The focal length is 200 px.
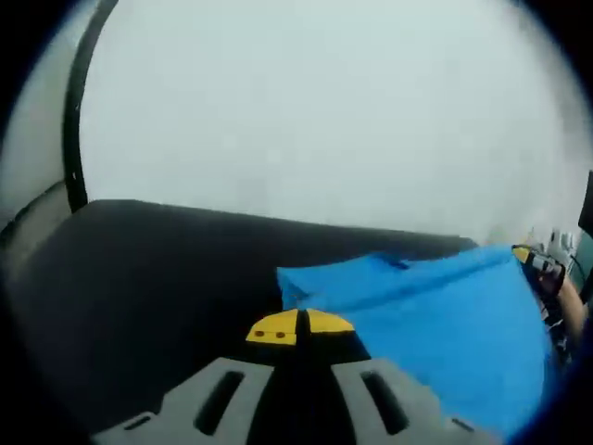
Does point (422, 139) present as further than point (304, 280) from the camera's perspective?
Yes

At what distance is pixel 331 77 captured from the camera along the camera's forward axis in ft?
0.885

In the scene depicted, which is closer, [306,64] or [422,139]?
[306,64]

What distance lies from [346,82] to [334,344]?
0.369m

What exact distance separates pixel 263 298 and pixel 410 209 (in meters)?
0.392

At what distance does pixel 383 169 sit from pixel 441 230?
29.8 cm

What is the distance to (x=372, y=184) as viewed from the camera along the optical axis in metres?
0.379

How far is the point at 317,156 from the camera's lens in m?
0.342

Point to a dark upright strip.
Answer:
[73,112]

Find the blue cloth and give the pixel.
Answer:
[435,315]

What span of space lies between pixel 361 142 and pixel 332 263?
22.8 cm

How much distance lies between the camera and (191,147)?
303 mm

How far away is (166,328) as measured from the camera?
14.0 centimetres

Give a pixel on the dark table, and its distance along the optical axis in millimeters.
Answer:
[140,278], 179 millimeters

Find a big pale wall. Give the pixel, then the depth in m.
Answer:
[324, 121], 0.311 m

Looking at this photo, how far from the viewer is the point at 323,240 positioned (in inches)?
13.52

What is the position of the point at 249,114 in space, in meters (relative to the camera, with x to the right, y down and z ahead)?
(-0.087, -0.184, 0.291)

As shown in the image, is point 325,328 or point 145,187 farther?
point 145,187

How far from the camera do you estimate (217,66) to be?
0.771 ft

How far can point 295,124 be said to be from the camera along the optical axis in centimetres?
30.9

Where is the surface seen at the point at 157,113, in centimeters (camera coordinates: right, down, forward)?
(-27.1, -20.7, 25.4)
